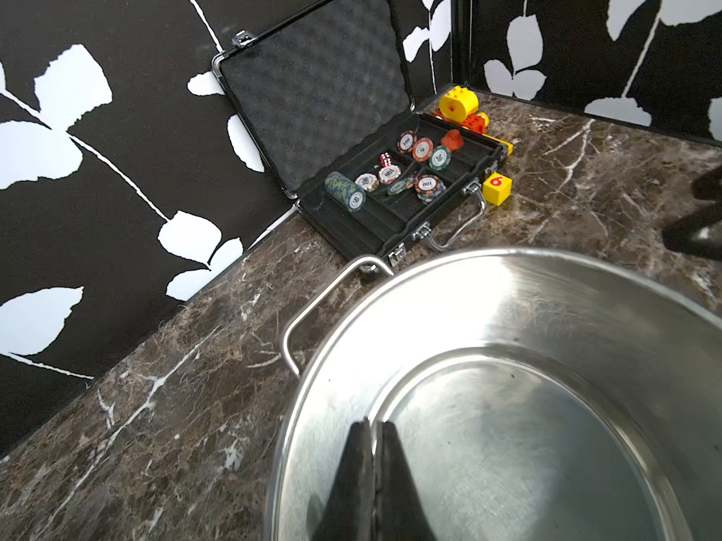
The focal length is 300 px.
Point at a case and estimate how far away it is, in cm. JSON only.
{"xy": [314, 80], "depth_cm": 45.2}
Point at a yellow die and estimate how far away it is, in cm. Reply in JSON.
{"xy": [497, 185], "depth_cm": 43.0}
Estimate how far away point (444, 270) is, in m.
0.221
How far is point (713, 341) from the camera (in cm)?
15.7
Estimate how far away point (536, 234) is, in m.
0.403
